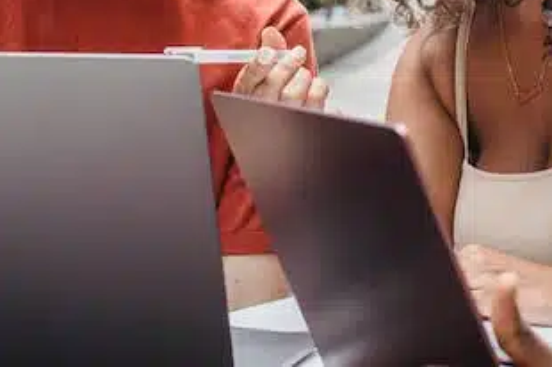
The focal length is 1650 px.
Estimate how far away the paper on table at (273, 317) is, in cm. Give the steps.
Opposite edges: (229, 314), (302, 314)
Real size ~ 7.4 cm
Size in pixels = 302 - 229 = 73 px
Depth = focal length * real size / size in pixels = 1650 * 7.4 / 73 = 167.3 cm
